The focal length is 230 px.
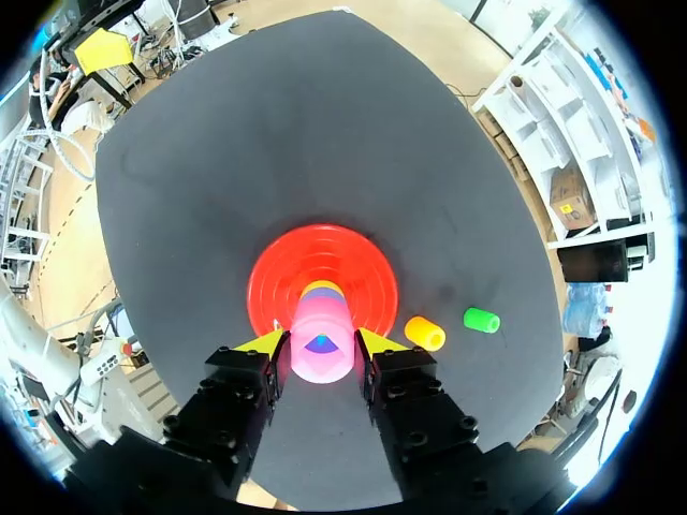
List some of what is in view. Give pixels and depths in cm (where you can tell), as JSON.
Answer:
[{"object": "orange cylinder", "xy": [426, 334], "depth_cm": 21.5}, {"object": "pink cylinder", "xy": [323, 320]}]

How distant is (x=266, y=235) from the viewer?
0.26m

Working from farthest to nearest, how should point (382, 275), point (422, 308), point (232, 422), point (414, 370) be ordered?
1. point (422, 308)
2. point (382, 275)
3. point (414, 370)
4. point (232, 422)

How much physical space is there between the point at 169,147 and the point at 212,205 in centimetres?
14.5

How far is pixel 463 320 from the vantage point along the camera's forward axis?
26.4 cm

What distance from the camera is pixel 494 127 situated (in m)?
1.03

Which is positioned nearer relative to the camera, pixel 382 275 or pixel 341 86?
pixel 382 275

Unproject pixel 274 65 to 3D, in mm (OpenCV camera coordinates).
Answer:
(-93, -312, 280)

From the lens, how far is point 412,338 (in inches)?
9.45

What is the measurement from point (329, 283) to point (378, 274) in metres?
0.06

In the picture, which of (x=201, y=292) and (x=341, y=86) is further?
(x=341, y=86)

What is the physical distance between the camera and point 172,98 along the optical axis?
270 millimetres

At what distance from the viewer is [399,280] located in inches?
10.41

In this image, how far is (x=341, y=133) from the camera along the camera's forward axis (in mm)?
275

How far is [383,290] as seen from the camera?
0.789 ft

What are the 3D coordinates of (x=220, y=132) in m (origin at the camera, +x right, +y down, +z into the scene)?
(-0.157, -0.170, 0.268)

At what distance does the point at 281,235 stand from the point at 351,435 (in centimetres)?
29.9

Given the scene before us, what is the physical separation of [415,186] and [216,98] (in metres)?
0.34
